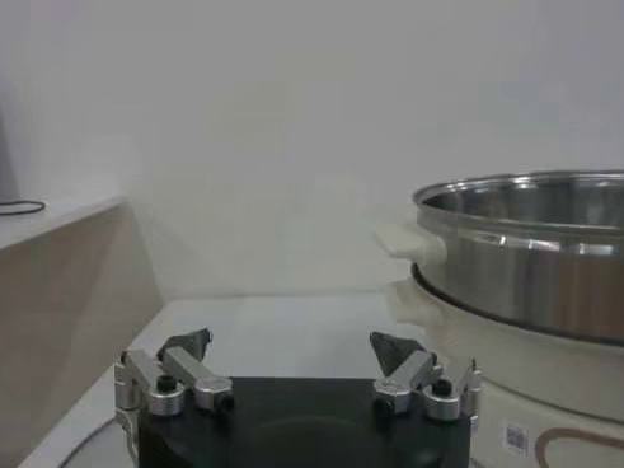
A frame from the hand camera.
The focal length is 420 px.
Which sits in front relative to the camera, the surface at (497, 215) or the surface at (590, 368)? surface at (590, 368)
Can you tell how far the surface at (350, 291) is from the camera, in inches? 29.6
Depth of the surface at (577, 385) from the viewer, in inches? 11.7
